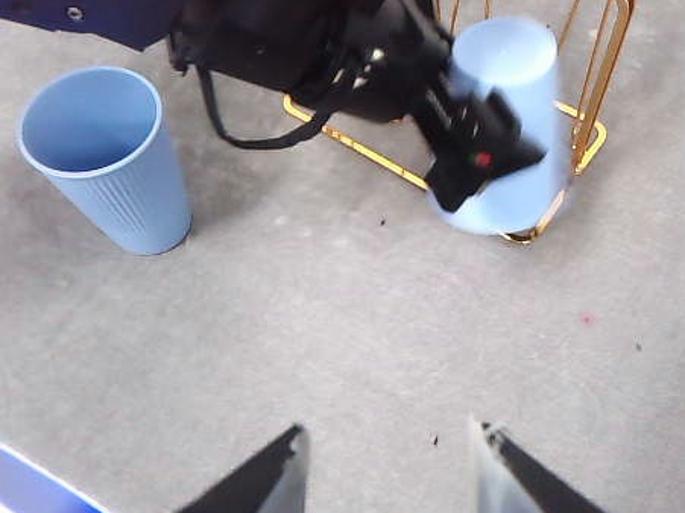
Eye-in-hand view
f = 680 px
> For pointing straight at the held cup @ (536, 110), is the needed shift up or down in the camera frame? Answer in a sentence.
To be aimed dead at the held cup @ (536, 110), I should move in my camera view up.
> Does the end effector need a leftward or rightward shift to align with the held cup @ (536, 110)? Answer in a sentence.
To grasp the held cup @ (536, 110), the jaws have to slide right.
